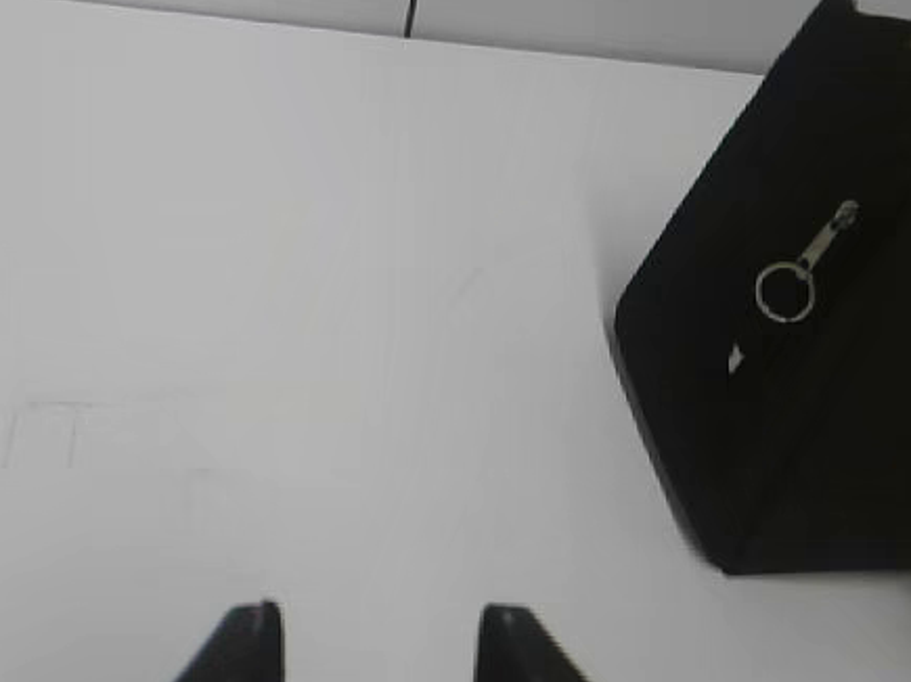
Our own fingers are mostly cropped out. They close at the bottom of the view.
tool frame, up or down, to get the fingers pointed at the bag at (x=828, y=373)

Down

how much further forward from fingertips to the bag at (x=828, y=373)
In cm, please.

24.3cm

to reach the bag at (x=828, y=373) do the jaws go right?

Yes

